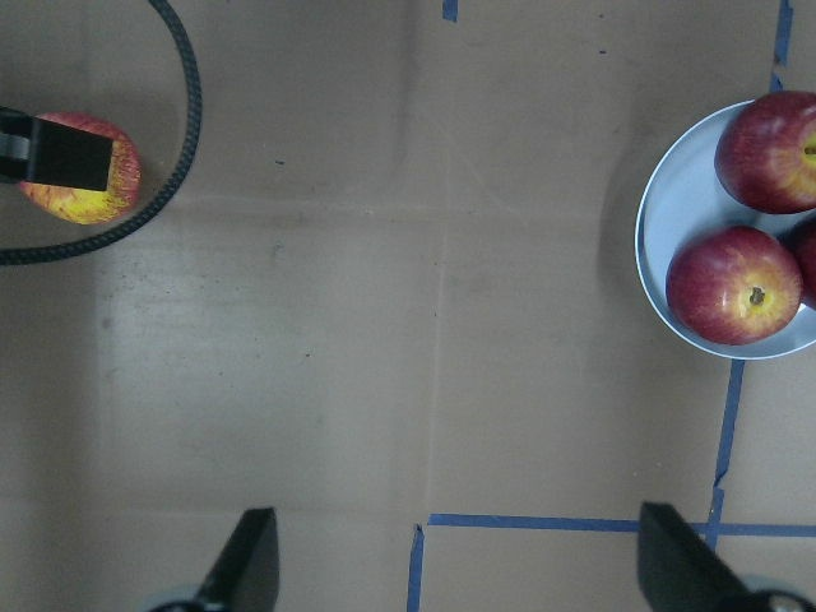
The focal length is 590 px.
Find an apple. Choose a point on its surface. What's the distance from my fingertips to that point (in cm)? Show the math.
Where the fingertips would meet: pixel (455, 523), depth ~ 16.0 cm
Apple: pixel (732, 281), depth ~ 36.9 cm
Forward = object depth - fingertip depth = 36.9 - 16.0 = 20.9 cm
Right of the fingertips ~ 18.8 cm
Down from the fingertips ~ -7.3 cm
Distance = sqrt(forward**2 + right**2 + down**2) = sqrt(20.9**2 + 18.8**2 + (-7.3)**2) = 29.0 cm
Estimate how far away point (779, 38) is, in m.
0.413
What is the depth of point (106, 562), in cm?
46.5
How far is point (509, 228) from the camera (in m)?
0.430
